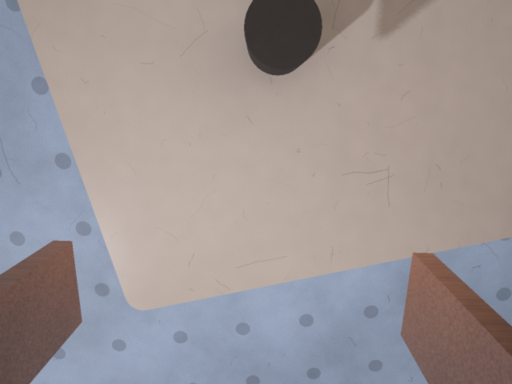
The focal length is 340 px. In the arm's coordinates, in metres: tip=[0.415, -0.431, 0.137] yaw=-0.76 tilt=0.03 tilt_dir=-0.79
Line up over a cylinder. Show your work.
Cylinder: pixel (282, 34)
Spot straight below the gripper: (250, 177)
Gap right in the picture ≈ 0.015 m
Gap up in the picture ≈ 0.077 m
Picture right, in the arm's axes = (cos(yaw), sin(yaw)) = (cos(-0.76), sin(-0.76)) = (0.725, -0.689)
Picture up, in the arm's axes = (-sin(yaw), cos(yaw)) = (0.689, 0.725)
Move = gap right × picture right + gap up × picture up = 0.015 × (0.725, -0.689) + 0.077 × (0.689, 0.725) = (0.064, 0.045) m
Target = tip + move = (0.415, -0.431) + (0.064, 0.045) = (0.479, -0.386) m
Distance to move = √(0.064² + 0.045²) = 0.078 m
Lined up already (within 0.02 m)? 0.078 ≥ 0.02, so no
